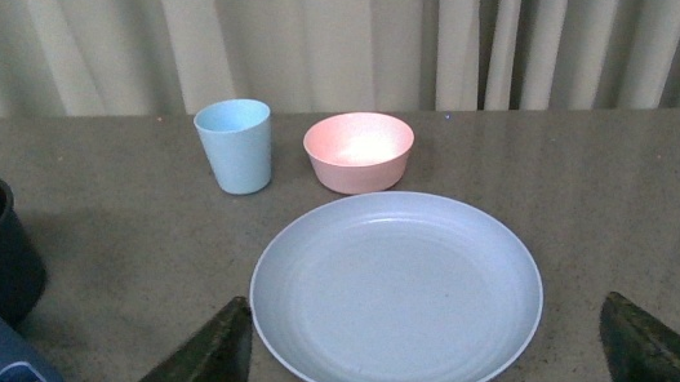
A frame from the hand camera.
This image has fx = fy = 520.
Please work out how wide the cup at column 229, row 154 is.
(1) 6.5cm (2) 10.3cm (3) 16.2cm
1
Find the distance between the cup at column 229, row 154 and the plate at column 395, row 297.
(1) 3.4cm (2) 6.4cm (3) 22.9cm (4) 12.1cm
3
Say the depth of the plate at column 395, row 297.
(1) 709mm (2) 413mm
2
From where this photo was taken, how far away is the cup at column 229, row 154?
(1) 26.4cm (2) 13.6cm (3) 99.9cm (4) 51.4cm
4
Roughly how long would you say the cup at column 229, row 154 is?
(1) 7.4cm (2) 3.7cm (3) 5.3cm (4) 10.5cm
4
